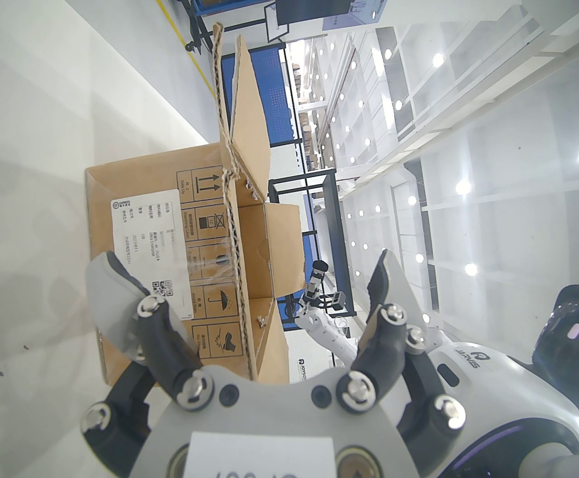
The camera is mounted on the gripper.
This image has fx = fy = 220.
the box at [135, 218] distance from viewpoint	206 mm
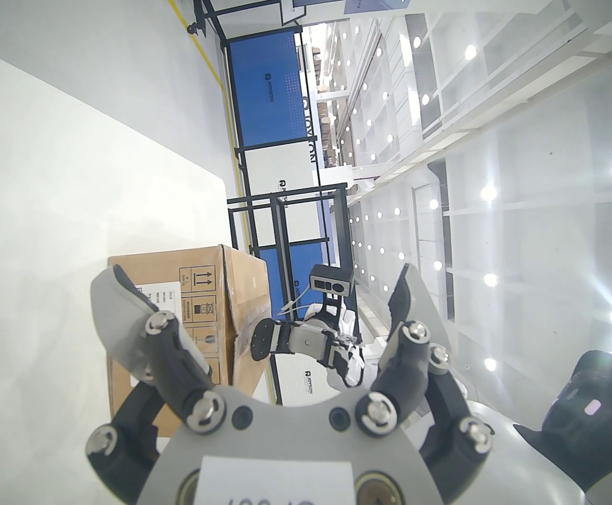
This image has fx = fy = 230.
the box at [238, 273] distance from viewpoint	303 mm
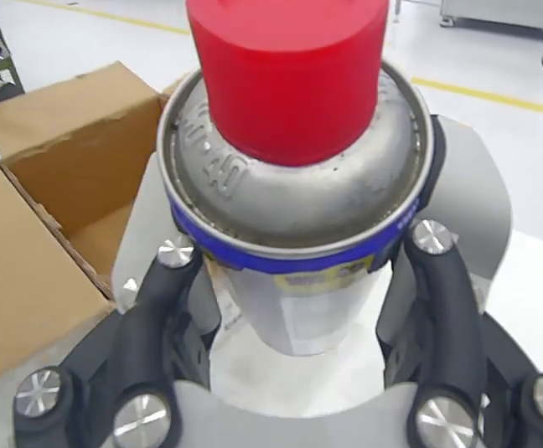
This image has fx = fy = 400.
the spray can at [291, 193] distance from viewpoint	83 mm
